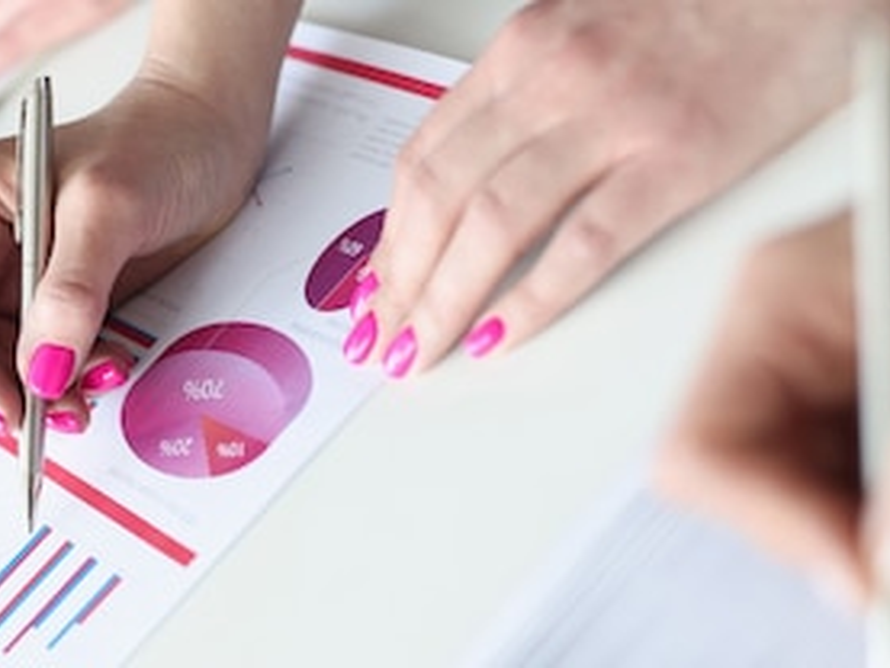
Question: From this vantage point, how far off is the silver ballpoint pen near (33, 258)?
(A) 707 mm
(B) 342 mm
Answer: A

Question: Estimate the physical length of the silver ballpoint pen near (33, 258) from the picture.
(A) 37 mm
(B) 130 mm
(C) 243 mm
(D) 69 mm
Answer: B

